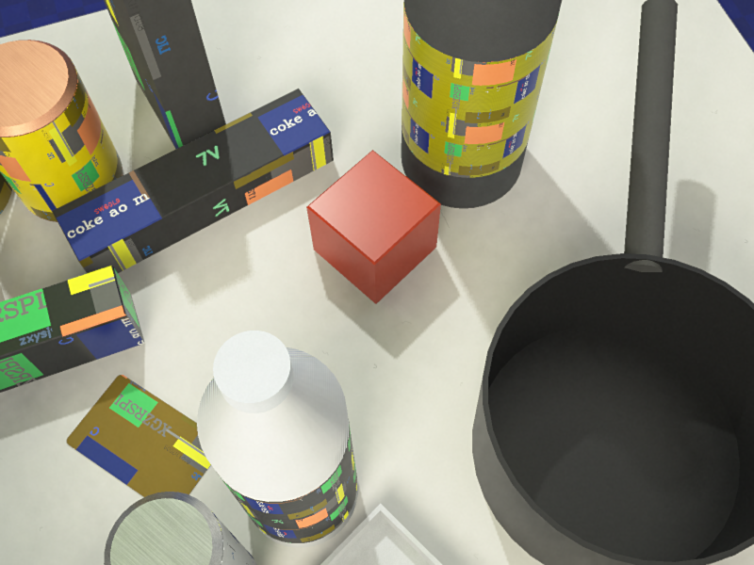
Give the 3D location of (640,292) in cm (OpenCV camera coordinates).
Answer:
(15.7, 0.6, 52.4)

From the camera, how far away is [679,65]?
669mm

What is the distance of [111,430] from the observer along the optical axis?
54.8 centimetres

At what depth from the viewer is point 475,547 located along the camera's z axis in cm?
51.5

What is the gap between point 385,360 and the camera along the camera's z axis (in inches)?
22.34

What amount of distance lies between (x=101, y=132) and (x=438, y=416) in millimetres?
290

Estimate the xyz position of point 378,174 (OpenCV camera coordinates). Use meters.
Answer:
(0.001, -0.069, 0.559)

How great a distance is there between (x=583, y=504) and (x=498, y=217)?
20.4 cm

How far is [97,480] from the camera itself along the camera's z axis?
536mm

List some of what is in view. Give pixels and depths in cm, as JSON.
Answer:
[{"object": "can", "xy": [50, 129], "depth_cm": 52.8}, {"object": "card", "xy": [141, 441], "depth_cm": 54.5}]

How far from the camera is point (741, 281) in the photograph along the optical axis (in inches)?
23.17

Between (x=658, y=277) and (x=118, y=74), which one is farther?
(x=118, y=74)

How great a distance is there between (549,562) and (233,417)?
23.1 centimetres

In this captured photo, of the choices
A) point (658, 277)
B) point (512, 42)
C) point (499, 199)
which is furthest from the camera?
point (499, 199)

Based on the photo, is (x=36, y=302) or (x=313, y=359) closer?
(x=313, y=359)

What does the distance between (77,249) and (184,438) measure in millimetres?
141

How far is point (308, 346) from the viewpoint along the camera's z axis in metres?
0.572

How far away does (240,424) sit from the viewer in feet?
1.181
